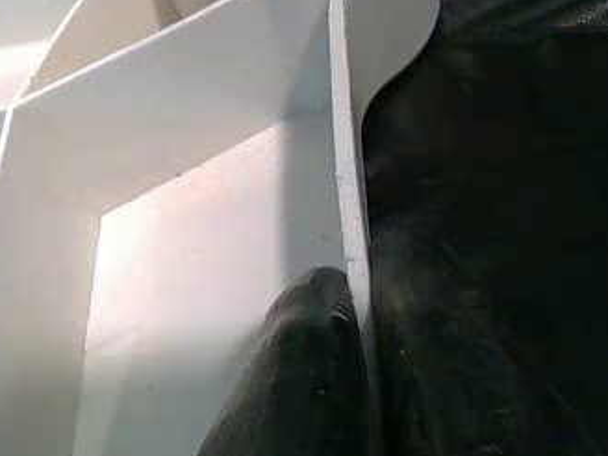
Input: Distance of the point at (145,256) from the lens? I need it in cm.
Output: 13.3
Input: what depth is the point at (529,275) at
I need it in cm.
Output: 10.6
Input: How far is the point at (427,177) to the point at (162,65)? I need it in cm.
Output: 4.7
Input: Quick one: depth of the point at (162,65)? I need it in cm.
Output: 12.3
